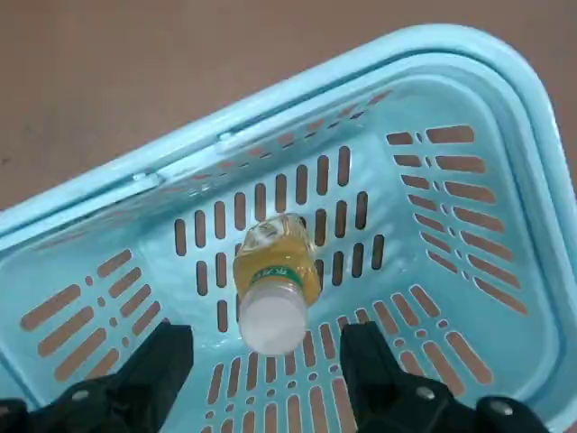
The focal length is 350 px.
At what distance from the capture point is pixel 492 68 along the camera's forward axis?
0.151 m

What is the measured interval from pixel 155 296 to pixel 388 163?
0.260m

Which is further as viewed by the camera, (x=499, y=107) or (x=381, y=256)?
(x=381, y=256)

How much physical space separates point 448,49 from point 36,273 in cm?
25.9

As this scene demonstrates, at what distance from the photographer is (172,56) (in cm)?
31.1

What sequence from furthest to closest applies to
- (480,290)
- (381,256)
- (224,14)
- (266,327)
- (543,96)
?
1. (381,256)
2. (224,14)
3. (480,290)
4. (266,327)
5. (543,96)

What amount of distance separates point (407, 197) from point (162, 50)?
0.258 metres

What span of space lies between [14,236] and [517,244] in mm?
260

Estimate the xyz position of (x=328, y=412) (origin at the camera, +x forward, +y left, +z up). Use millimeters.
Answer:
(252, -27, -140)

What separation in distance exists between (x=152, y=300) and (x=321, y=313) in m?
0.169

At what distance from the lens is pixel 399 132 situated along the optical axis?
27.4 cm

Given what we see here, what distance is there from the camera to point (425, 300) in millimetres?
316

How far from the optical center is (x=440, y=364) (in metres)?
0.250

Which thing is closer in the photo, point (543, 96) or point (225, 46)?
point (543, 96)

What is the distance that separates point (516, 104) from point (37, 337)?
0.291 meters

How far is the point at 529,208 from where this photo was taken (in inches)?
6.89

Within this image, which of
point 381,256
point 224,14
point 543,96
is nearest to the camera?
point 543,96

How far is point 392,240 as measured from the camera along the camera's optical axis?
0.353m

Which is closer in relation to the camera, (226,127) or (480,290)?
(226,127)

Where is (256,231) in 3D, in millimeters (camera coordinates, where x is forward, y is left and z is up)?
(323, 32, -10)

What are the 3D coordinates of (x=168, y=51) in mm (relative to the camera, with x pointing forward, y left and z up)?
(310, 110, 151)

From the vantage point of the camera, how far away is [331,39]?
311 mm

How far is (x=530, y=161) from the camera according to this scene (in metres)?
0.162
